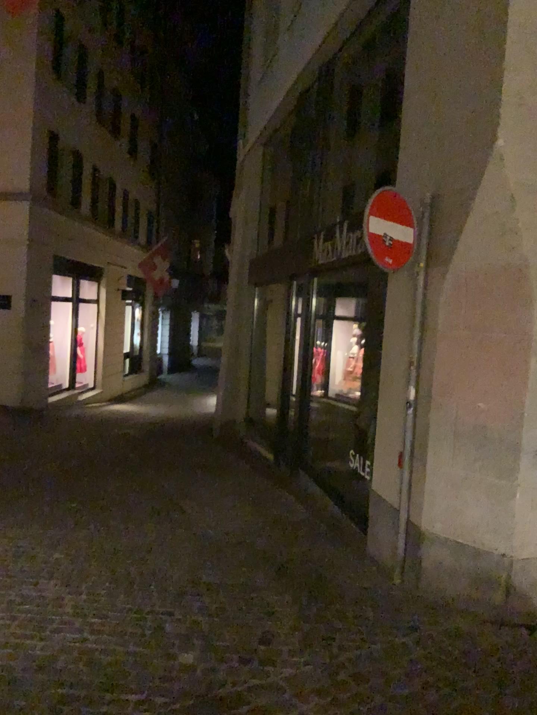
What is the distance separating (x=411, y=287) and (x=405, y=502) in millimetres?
1545

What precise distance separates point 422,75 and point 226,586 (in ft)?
12.6

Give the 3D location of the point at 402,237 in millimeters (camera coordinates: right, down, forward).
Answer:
(882, -732, 3893)

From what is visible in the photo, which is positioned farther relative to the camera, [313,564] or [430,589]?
[313,564]

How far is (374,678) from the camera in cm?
288

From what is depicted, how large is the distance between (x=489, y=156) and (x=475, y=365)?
126 centimetres

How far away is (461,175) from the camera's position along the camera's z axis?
3.72 m

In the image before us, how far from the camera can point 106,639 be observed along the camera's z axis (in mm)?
3051

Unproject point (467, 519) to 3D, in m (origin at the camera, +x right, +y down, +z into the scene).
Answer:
(1.26, 1.07, 3.77)

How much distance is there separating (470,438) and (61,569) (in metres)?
2.78

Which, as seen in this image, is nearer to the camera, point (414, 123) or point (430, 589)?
point (430, 589)

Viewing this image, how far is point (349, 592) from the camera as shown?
387cm

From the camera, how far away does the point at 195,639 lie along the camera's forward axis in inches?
122

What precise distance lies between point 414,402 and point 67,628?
256 centimetres

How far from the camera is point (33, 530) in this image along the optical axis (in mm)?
4625

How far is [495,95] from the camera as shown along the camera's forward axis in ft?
11.3

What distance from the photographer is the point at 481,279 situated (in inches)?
145

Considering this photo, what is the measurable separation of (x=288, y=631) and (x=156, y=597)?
85cm

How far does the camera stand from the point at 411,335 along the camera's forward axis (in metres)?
4.28

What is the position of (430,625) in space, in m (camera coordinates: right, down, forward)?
(0.95, 1.60, 3.47)
